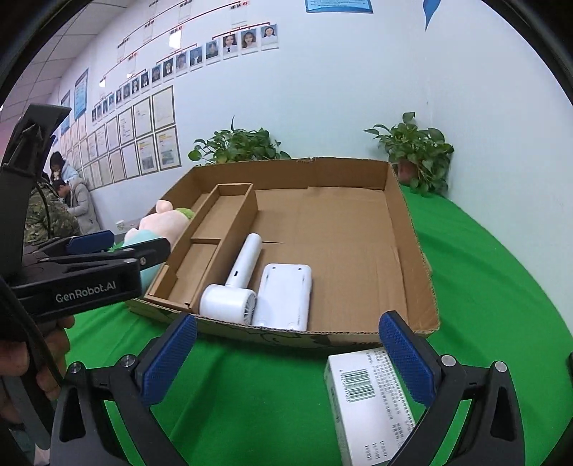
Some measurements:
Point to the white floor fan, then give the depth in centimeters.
Not in the image.
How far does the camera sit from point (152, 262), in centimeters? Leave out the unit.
14
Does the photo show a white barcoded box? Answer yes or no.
Yes.
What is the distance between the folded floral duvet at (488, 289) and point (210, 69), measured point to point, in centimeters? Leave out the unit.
No folded floral duvet in this image.
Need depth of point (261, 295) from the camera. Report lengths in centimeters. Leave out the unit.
27
